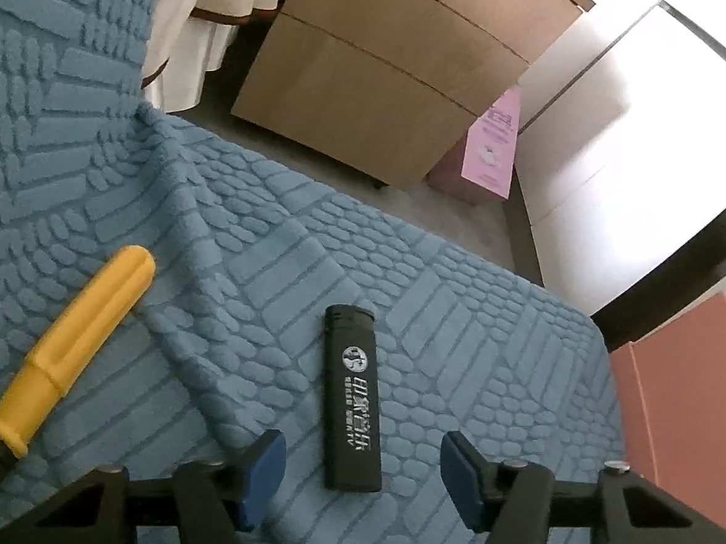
Prompt: Hey, how wide's the black lighter at (351, 396) (cm)? Number only.
Response: 2.5

Prompt: Depth-wise, which is further back, the black lighter at (351, 396) or the pink carton at (488, 144)?
Response: pink carton

Prompt: Pick the nearer of the pink box at (717, 428) and the cardboard cabinet at (396, 70).
Response: pink box

